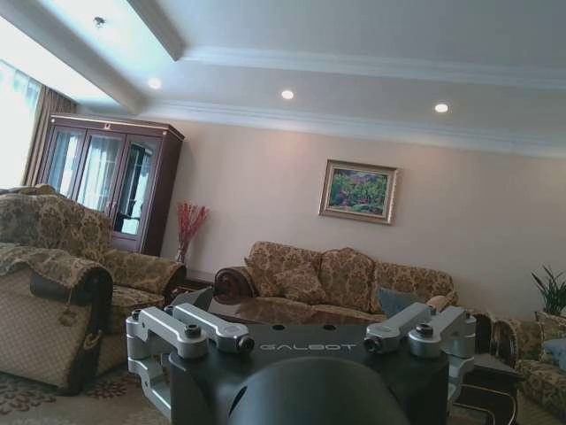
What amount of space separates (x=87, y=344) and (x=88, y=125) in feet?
10.152

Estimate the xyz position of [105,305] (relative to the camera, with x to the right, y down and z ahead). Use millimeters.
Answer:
(-927, 490, 1852)

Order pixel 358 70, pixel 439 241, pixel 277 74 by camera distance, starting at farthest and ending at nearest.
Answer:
pixel 439 241 > pixel 277 74 > pixel 358 70

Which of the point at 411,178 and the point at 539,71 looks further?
the point at 411,178

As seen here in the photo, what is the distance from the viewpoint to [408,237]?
3738 millimetres

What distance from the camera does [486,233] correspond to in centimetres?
361.2

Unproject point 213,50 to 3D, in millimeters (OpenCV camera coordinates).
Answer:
(-608, -1547, 3243)

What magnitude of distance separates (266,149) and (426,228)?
2.011 meters

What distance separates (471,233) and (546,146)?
122.3 centimetres

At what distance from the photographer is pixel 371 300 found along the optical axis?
129.65 inches

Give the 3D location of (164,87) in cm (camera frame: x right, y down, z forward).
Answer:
(-132.5, -147.9, 400.8)

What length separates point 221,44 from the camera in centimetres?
315.8

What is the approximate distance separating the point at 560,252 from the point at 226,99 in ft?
12.823

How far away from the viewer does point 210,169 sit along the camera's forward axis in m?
4.202

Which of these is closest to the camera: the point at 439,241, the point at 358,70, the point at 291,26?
the point at 291,26

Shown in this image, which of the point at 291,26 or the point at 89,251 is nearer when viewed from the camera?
the point at 89,251

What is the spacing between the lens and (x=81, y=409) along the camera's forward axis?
1.624 meters

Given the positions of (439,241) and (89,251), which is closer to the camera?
(89,251)

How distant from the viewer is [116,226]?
386.8 centimetres

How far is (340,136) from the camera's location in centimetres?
400.8

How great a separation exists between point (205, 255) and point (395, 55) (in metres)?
2.838

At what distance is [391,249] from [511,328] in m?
1.476

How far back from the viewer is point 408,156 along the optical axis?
385.8cm
